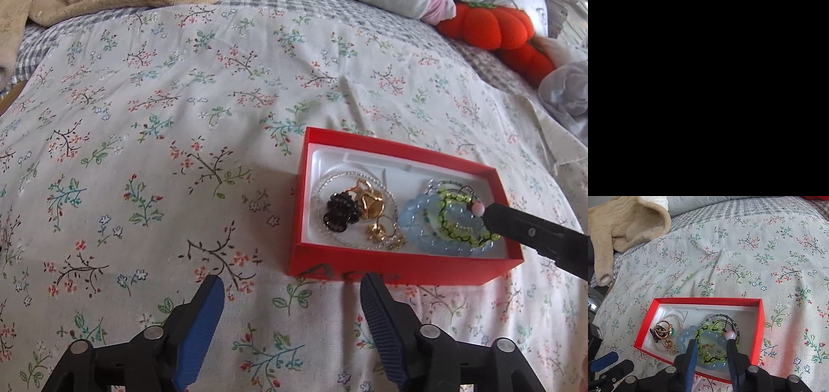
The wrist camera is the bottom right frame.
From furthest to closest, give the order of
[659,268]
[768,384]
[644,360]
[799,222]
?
1. [659,268]
2. [799,222]
3. [644,360]
4. [768,384]

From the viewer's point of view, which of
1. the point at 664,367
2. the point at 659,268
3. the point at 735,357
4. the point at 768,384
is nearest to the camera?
the point at 768,384

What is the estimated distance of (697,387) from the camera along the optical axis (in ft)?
0.518

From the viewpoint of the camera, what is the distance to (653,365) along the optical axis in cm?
21.4

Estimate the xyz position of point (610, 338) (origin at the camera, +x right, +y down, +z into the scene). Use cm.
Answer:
(-28.7, 12.0, 30.7)

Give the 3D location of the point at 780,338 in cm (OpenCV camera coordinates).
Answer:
(9.9, 6.0, 16.0)

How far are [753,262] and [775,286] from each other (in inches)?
3.35

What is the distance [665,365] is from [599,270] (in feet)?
2.797

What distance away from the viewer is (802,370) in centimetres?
11.7

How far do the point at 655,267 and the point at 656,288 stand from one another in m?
0.150

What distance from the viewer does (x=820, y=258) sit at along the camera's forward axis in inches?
8.73

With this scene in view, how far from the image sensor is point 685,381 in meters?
0.066

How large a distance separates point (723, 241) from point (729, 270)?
0.126 m

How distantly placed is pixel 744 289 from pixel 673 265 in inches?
10.52

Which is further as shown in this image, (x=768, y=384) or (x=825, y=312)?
(x=825, y=312)

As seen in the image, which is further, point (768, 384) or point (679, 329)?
point (679, 329)

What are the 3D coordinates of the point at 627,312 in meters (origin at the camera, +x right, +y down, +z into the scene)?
(-0.234, 0.046, 0.340)

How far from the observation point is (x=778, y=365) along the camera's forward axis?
0.140m

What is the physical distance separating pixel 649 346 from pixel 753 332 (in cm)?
16.5

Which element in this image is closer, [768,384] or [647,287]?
[768,384]

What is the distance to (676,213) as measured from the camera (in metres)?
0.658

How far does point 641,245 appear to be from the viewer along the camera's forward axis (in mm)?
558

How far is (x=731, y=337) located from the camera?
0.140 meters
